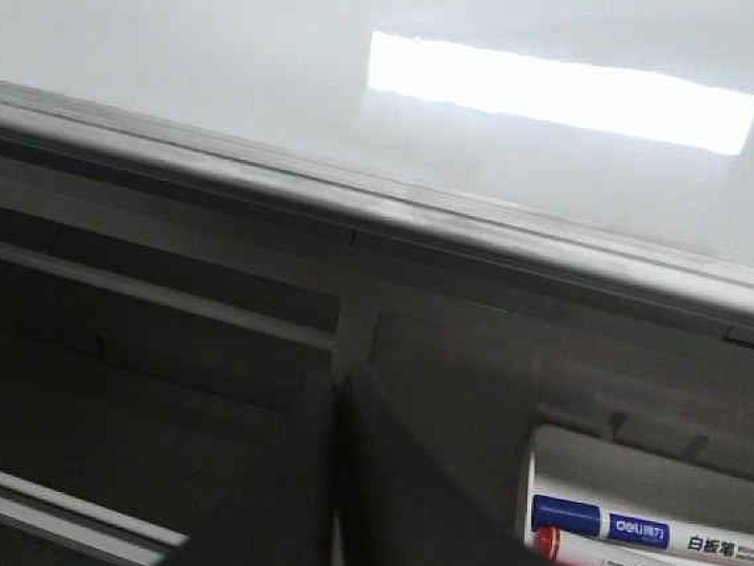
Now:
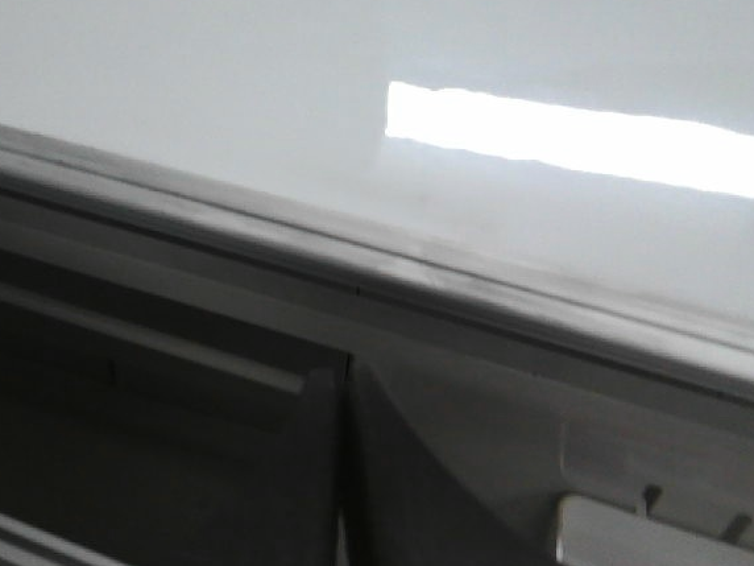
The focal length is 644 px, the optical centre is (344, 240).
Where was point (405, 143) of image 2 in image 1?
[389, 95]
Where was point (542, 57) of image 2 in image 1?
[516, 10]
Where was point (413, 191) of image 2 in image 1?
[397, 138]
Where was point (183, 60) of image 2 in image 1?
[176, 16]
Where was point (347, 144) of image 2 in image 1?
[335, 94]
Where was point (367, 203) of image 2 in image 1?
[354, 150]
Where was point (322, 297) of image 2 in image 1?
[314, 239]
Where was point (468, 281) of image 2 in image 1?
[449, 219]
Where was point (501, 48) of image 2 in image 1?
[478, 1]
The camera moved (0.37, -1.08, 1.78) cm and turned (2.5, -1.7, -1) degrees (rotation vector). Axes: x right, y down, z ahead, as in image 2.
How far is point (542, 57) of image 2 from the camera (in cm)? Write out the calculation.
Match in image 1: (516, 10)
Lens distortion: small
Corrected for the turn = (516, 10) rotated by (-2.5, 1.7, 1) degrees = (538, 43)
Shift in y = 43 - 57 = -14 px
Pixels from centre = 43 - 240 = -197 px
Depth = (focal length · move down - pixels from centre · move ahead) / shift = (644 · (-1.08) - (-197) · 1.78) / (-14) = (-695.52 - (-350.66)) / (-14) = -344.86 / (-14) = 24.6 cm
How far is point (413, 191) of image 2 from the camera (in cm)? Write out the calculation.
Match in image 1: (397, 138)
Lens distortion: small
Corrected for the turn = (397, 138) rotated by (-2.5, 1.7, 1) degrees = (417, 167)
Shift in y = 167 - 191 = -24 px
Pixels from centre = 167 - 240 = -73 px
Depth = (focal length · move down - pixels from centre · move ahead) / shift = (644 · (-1.08) - (-73) · 1.78) / (-24) = (-695.52 - (-129.94)) / (-24) = -565.58 / (-24) = 23.6 cm
